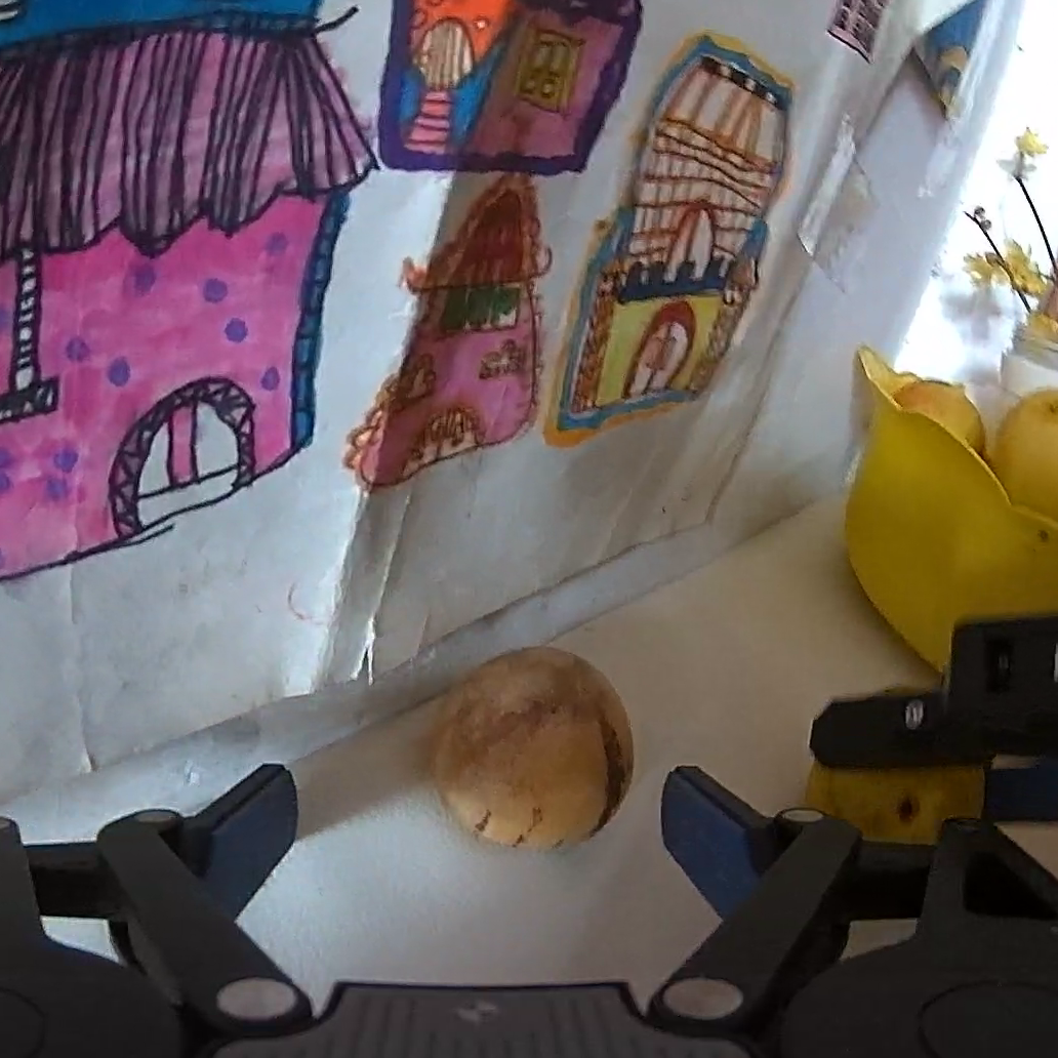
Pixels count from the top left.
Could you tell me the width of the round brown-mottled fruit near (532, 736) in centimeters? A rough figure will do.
Maybe 4 centimeters.

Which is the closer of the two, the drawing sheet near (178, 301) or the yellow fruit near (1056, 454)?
The closer one is the drawing sheet.

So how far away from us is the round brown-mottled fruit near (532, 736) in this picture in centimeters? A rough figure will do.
Around 16 centimeters.

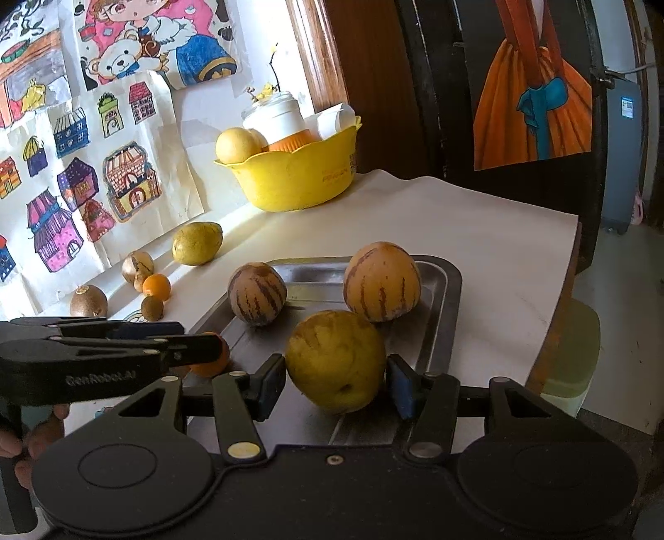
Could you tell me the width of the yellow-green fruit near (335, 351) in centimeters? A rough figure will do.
Maybe 5 centimeters.

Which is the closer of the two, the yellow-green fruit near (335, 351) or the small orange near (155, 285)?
The closer one is the yellow-green fruit.

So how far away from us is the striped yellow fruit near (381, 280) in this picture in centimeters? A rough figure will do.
Around 18 centimeters.

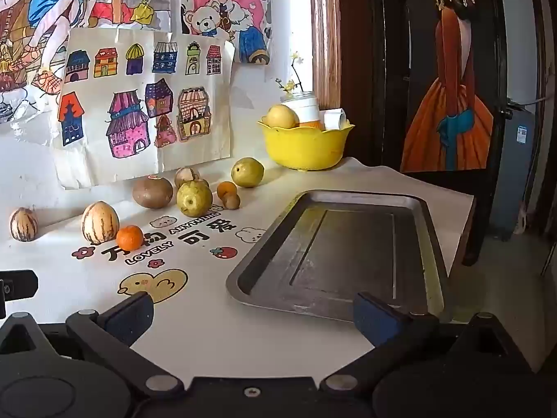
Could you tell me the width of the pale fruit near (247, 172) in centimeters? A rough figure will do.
Maybe 5 centimeters.

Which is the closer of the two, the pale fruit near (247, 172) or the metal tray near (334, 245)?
The closer one is the metal tray.

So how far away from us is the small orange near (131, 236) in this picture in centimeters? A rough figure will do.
Around 34 centimeters.

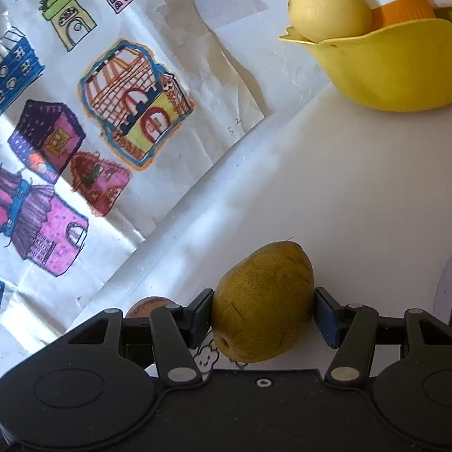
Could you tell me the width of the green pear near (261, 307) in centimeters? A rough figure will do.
Maybe 5 centimeters.

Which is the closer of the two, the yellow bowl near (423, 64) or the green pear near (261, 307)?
The closer one is the green pear.

